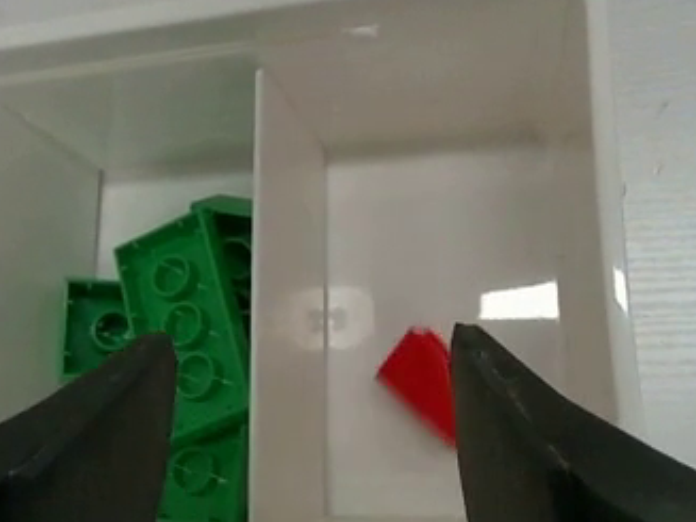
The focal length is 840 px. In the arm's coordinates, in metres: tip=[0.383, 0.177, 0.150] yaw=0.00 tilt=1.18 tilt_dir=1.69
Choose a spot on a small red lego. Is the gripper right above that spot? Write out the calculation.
Small red lego: at (416, 369)
Spot straight below the gripper: (430, 405)
Gap right in the image ≈ -0.004 m
Gap up in the image ≈ 0.011 m
Image right, in the arm's axes = (cos(yaw), sin(yaw)) = (cos(0.00), sin(0.00)) = (1.000, 0.000)
Image up, in the arm's axes = (-sin(yaw), cos(yaw)) = (0.000, 1.000)
Move = gap right × image right + gap up × image up = -0.004 × (1.000, 0.000) + 0.011 × (0.000, 1.000) = (-0.004, 0.011) m
Target = tip + move = (0.383, 0.177) + (-0.004, 0.011) = (0.379, 0.188) m
Length of the move = √((-0.004)² + 0.011²) = 0.012 m
Lined up (within 0.02 m)? 0.012 < 0.02, so yes
